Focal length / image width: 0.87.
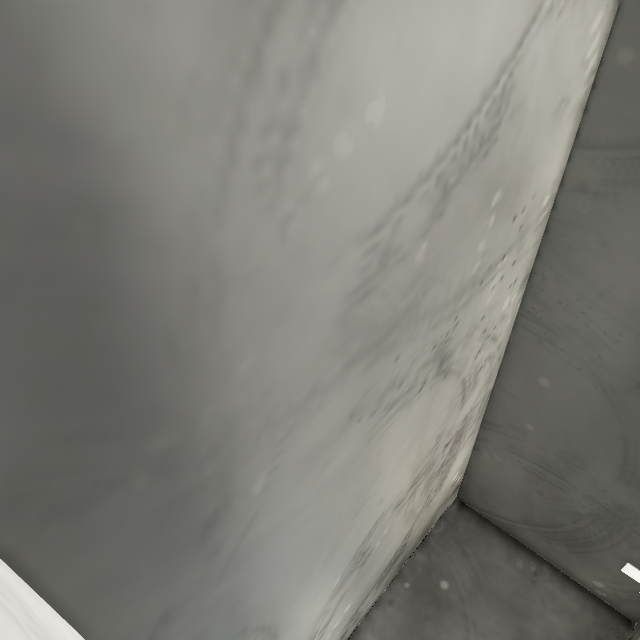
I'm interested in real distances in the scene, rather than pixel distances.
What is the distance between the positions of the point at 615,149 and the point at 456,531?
562 mm

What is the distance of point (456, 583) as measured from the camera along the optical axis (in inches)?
28.77

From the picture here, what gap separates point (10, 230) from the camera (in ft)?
0.407

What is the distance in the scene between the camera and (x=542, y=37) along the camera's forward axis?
11.52 inches

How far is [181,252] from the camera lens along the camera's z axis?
16.7cm

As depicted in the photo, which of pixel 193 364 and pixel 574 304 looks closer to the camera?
pixel 193 364

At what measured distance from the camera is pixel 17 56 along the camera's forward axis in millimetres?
109

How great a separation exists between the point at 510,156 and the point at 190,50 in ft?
0.823

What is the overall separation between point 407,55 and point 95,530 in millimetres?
206

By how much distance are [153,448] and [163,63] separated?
0.129m

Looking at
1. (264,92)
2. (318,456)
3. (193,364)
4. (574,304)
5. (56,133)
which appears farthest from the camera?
(574,304)

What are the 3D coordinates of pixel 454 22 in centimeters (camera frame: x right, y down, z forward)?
(5.3, -11.7, 22.2)

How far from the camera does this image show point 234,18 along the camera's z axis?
14.3 cm

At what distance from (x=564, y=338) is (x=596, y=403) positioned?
2.98 inches

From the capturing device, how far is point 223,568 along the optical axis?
0.983 ft

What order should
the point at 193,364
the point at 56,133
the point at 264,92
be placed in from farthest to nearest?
the point at 193,364 → the point at 264,92 → the point at 56,133

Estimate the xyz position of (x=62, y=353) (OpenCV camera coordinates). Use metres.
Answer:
(-0.069, 0.009, 0.151)

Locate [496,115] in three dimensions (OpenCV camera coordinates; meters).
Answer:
(0.093, -0.107, 0.294)

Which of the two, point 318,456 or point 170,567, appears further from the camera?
point 318,456

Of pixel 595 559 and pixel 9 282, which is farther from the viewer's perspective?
pixel 595 559

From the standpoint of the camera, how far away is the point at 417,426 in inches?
18.43

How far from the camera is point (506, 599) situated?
0.716 meters

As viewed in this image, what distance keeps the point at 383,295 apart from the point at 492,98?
112 mm
